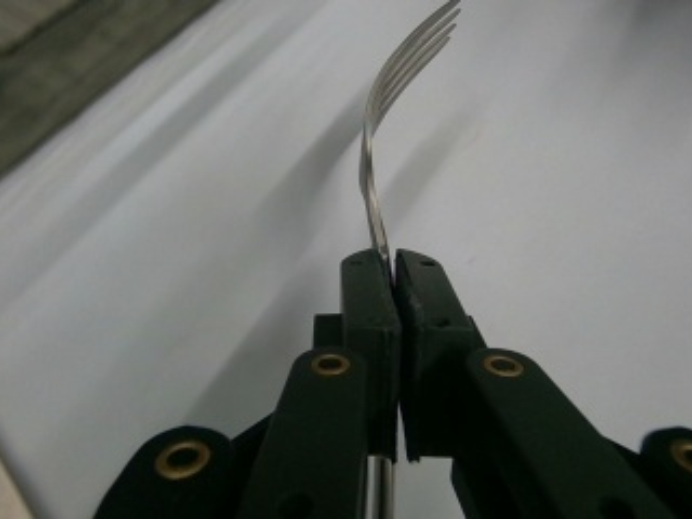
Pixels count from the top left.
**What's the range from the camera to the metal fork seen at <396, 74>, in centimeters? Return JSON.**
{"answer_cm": 17.2}

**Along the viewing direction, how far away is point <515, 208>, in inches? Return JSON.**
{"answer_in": 6.2}

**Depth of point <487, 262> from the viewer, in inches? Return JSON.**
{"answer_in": 5.8}

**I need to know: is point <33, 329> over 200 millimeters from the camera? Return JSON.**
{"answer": false}

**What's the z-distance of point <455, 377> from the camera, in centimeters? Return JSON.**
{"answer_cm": 7.5}

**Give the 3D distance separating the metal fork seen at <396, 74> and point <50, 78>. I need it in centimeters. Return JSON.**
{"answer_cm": 11.1}

